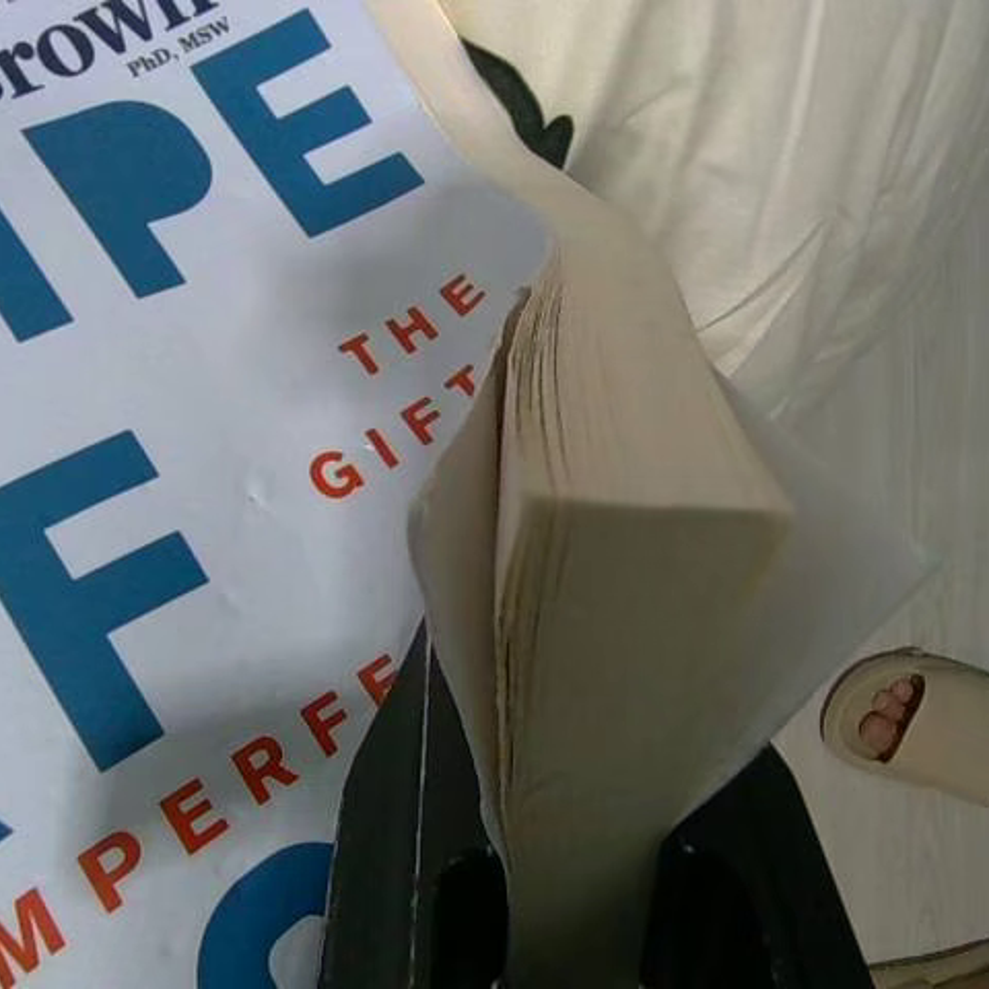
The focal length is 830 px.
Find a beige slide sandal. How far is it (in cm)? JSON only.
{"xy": [957, 746], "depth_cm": 65.9}
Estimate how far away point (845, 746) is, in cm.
67.1
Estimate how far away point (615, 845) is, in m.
0.064
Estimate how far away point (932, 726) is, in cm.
65.7
